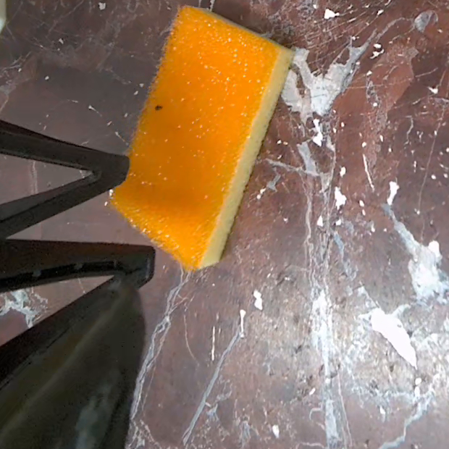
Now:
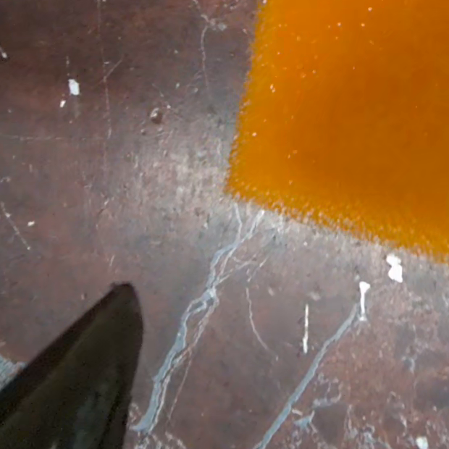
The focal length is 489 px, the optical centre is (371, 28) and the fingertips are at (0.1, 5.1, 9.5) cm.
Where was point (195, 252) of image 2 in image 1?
[161, 292]
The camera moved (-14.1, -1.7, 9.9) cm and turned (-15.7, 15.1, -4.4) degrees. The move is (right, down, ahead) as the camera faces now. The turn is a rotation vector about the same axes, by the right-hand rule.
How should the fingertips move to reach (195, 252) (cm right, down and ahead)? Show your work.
Same point in image 1: (161, 292)
Lens distortion: small
With the camera's turn undone = (161, 292) rotated by (15.7, -15.1, 4.4) degrees = (2, 143)
Disparity in x = 2 - 195 = -193 px
Pixels from centre = 2 - 371 = -369 px
Depth = (focal length * move right - pixels from centre * move ahead) / disparity = (489 * (-14.1) - (-369) * 9.9) / (-193) = (-6894.9 - (-3653.1)) / (-193) = -3241.8 / (-193) = 16.8 cm
Right of the camera ≈ -6.0 cm
Down from the camera ≈ 7.2 cm
Offset = (right, down, depth) - fingertips = (-6.0, 7.2, 16.8) - (0.1, 5.1, 9.5) = (-6.1, 2.1, 7.3) cm
If I closed now, would that point be between the fingertips? no
